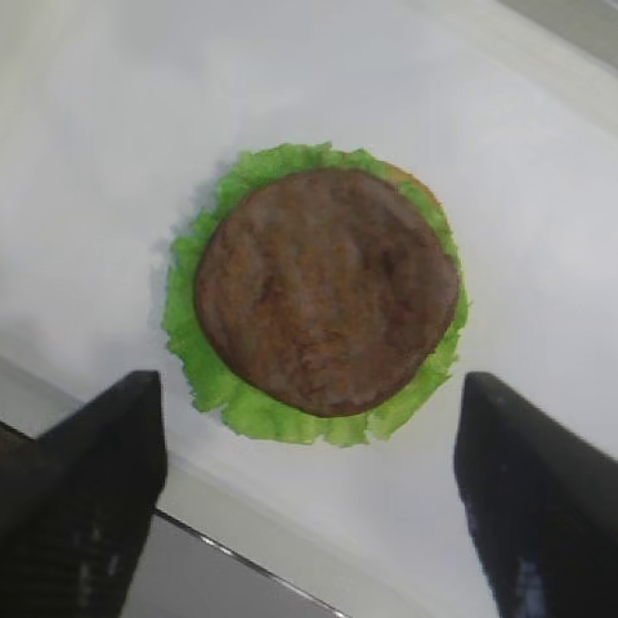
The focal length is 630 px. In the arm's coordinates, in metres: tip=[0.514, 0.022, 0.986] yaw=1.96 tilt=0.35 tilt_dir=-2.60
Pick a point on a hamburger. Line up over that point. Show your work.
Hamburger: pixel (323, 301)
Spot straight below the gripper: (328, 348)
Offset right in the picture ≈ -0.001 m
Offset up in the picture ≈ 0.018 m
Picture right, in the arm's axes = (cos(yaw), sin(yaw)) = (cos(1.96), sin(1.96)) = (-0.379, 0.925)
Picture up, in the arm's axes = (-sin(yaw), cos(yaw)) = (-0.925, -0.379)
Move = offset right × picture right + offset up × picture up = -0.001 × (-0.379, 0.925) + 0.018 × (-0.925, -0.379) = (-0.016, -0.008) m
Goal = tip + move = (0.514, 0.022) + (-0.016, -0.008) = (0.498, 0.014) m
Distance to move = √((-0.016)² + (-0.008)²) = 0.018 m
Lined up before the move (within 0.02 m)? 0.018 < 0.02, so yes
